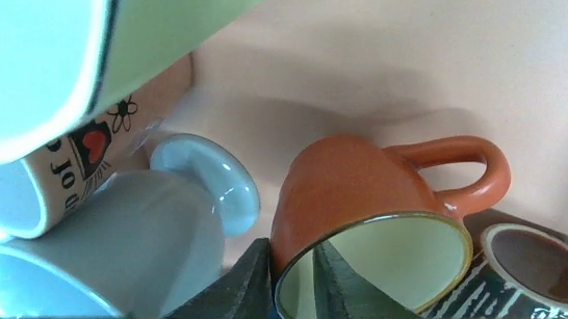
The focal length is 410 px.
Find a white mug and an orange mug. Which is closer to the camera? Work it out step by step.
White mug: at (140, 249), depth: about 14.3 cm
Orange mug: at (354, 193), depth: about 11.9 cm
Comparison: 11.9 < 14.3
Answer: orange mug
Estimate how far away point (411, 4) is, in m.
0.129
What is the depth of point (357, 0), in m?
0.135
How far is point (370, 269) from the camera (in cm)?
15.6
